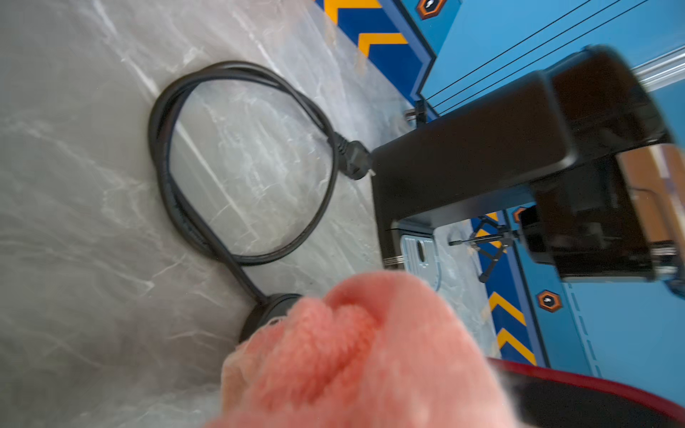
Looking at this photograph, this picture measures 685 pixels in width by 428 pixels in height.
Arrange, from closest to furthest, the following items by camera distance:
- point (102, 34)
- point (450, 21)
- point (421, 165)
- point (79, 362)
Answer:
point (79, 362), point (102, 34), point (421, 165), point (450, 21)

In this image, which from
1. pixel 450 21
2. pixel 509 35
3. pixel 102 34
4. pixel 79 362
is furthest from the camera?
pixel 509 35

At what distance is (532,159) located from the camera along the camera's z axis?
0.688 feet

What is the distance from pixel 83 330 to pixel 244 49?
221 millimetres

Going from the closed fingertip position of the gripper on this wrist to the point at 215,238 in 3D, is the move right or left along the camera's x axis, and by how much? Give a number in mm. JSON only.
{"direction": "left", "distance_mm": 75}

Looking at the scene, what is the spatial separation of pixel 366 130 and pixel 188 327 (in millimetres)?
302

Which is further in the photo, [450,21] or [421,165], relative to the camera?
[450,21]

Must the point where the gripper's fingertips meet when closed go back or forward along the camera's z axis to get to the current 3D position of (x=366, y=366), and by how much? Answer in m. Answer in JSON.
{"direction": "back", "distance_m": 0.032}

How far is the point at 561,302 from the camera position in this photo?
0.55 m

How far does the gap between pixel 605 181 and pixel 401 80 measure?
0.40 meters

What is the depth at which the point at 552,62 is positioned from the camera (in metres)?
0.48

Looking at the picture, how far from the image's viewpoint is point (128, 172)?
135 millimetres

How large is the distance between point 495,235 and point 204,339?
0.56 m

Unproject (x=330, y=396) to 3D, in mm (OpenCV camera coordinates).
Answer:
(-1, 46, 64)

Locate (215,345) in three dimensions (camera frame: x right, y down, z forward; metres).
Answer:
(-0.072, 0.076, 0.145)

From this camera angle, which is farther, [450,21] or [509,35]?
[509,35]

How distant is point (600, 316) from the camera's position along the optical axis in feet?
1.65

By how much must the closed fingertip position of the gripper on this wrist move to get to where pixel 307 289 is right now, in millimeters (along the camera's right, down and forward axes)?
(-23, 12, 108)

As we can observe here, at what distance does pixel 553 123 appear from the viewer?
0.665ft

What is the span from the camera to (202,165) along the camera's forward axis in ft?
0.54

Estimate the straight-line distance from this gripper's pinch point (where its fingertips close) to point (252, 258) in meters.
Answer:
0.10

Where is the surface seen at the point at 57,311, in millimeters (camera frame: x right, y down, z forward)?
(-121, 42, 105)

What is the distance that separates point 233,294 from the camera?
6.28 inches

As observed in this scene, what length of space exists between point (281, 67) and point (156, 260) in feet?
0.67

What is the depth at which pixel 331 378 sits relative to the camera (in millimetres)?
66
